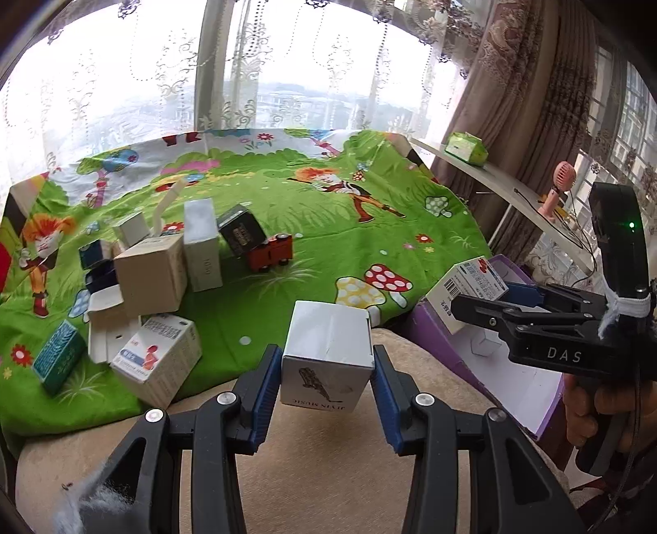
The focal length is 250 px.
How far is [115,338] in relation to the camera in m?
0.182

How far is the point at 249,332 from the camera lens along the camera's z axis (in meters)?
0.228

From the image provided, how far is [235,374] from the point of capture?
0.639ft

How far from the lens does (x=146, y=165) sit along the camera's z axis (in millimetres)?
445

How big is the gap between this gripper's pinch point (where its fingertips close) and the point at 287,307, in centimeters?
13.3

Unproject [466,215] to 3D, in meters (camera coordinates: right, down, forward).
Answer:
(0.306, -0.147, 0.469)

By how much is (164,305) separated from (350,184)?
46.5 cm

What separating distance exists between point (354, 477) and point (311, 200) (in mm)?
415

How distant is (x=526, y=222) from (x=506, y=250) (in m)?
0.240

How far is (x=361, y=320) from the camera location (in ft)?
0.406

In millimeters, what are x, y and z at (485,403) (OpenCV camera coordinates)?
(128, 95, 154)

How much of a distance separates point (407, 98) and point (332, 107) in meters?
0.291

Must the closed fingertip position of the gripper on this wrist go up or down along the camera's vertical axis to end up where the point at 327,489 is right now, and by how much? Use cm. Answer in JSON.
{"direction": "down", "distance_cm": 8.4}

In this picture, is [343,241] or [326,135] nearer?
[343,241]

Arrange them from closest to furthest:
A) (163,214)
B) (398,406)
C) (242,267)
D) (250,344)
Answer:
1. (398,406)
2. (250,344)
3. (242,267)
4. (163,214)

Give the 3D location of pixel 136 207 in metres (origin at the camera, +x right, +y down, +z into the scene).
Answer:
(-0.342, -0.140, 0.355)

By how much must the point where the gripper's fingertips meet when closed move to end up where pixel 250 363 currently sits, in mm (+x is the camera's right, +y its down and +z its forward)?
(-63, 33, 73)

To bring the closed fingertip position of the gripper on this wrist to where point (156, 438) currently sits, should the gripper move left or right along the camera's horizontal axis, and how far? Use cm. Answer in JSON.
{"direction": "left", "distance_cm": 4.9}

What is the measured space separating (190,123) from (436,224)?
0.659m

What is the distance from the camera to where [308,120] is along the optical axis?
671mm

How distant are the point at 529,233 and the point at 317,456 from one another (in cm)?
168.5

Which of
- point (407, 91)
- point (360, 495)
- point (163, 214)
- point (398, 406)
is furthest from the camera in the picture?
point (407, 91)

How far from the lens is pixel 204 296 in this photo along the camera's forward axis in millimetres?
248

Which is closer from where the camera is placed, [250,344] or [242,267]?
[250,344]

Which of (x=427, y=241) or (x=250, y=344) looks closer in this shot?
(x=250, y=344)

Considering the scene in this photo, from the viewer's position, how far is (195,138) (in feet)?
1.707

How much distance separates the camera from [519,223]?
118.5 cm
